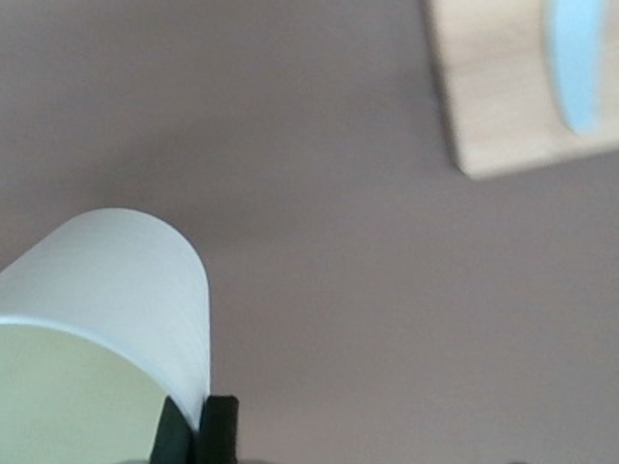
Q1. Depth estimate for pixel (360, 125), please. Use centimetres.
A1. Around 33.2 cm.

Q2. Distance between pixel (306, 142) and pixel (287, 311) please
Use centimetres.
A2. It's about 10.0 cm.

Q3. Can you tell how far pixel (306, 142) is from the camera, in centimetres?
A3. Close to 33.4 cm.

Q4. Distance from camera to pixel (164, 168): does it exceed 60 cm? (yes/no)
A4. no

